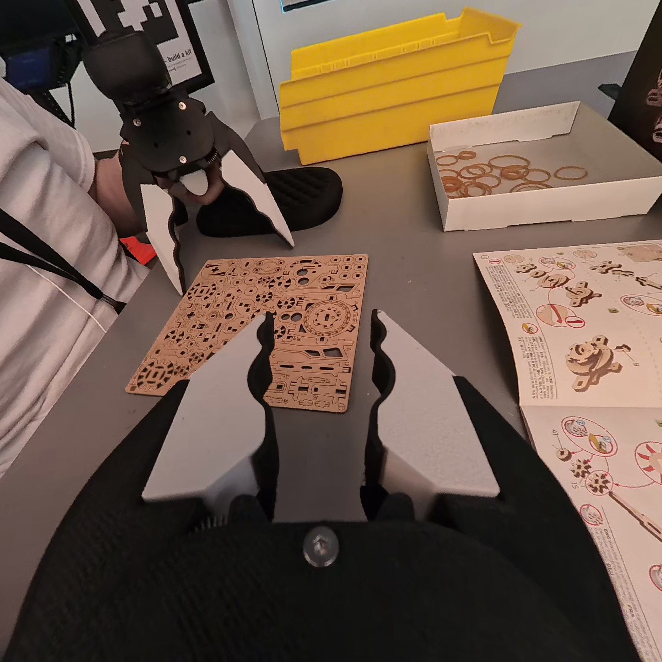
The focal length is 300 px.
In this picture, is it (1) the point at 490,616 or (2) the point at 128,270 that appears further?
(2) the point at 128,270

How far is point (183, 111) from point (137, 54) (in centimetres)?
8.4

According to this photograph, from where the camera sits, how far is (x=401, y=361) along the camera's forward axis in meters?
0.100

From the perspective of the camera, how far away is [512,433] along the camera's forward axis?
7.5cm

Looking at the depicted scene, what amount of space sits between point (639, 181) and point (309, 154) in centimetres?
36.7

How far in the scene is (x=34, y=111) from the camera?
1.076 ft

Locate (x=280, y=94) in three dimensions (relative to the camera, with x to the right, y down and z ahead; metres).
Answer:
(-0.064, -0.297, 0.383)

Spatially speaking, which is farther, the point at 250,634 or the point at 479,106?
the point at 479,106

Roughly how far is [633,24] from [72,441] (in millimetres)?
3445

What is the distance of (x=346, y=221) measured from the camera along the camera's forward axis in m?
0.342

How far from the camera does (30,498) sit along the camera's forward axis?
0.192m

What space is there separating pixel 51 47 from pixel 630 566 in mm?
1994

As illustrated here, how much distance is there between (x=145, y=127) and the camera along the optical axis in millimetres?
259

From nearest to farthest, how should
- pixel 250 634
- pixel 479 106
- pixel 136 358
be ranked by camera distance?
pixel 250 634 < pixel 136 358 < pixel 479 106

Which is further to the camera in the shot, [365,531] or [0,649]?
[0,649]

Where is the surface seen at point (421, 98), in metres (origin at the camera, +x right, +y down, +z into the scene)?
(0.115, -0.298, 0.394)

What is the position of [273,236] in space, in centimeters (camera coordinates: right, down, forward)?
(-6.7, -10.9, 34.6)

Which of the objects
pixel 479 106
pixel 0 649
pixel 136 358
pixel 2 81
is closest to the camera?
pixel 0 649

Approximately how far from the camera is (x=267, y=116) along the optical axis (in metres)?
2.371

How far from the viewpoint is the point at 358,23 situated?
2.115 meters

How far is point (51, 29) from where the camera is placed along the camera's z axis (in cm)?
114.4

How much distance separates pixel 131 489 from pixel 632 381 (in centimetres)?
24.0

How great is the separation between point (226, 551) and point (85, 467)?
222 mm
